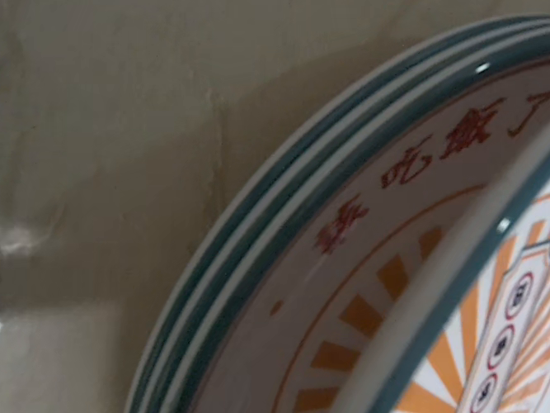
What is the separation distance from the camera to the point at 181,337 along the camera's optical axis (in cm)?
10.6

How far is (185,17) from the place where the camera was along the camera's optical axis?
0.111 m

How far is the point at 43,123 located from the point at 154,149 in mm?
21

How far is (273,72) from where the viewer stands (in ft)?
0.402

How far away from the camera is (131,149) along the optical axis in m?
0.115

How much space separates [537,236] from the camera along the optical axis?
0.128 m

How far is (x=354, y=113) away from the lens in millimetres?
109

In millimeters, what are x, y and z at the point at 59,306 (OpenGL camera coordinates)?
(-45, -20, -121)

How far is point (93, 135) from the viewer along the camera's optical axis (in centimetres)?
11.2

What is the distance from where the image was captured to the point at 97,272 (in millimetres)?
122

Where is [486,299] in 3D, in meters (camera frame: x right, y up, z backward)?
(0.050, -0.020, -0.125)

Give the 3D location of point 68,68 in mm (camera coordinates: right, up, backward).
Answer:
(-36, 23, -106)

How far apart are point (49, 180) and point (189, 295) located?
3.4cm

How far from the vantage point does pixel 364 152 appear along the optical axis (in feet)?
0.342
